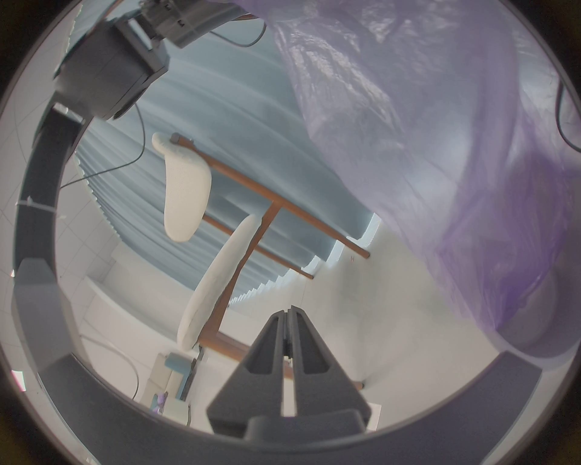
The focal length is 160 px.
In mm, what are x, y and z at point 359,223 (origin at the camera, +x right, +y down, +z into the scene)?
(263, -42, 575)

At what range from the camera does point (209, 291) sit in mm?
226

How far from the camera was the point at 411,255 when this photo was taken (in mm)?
389

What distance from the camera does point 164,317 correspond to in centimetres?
217.9

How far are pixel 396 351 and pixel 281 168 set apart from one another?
600 millimetres

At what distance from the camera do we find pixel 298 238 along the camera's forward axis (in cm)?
67.5

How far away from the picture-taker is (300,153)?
1.494ft

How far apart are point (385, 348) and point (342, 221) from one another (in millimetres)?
433

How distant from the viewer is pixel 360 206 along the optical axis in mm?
549

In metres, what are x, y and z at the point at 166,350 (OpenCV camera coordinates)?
(-2.242, 2.100, 1.950)

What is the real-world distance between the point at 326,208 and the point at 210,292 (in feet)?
1.470

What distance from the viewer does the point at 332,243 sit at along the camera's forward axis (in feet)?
2.280

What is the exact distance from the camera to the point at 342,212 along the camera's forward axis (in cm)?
55.5

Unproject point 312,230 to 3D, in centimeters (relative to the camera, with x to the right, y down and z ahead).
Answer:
(9.2, -1.5, 65.5)

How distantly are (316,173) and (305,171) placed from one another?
1.46 inches

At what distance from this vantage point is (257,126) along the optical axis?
412mm
